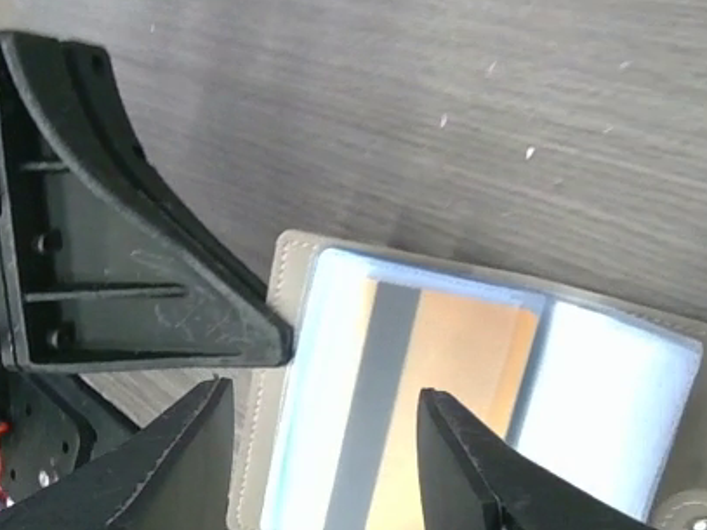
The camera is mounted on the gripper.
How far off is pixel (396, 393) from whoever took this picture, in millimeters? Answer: Around 221 mm.
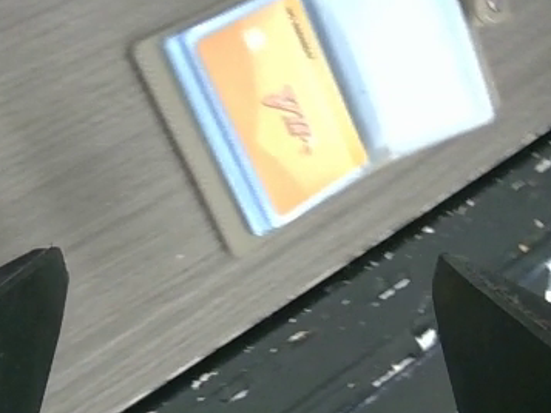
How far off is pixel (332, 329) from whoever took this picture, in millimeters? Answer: Around 332 mm.
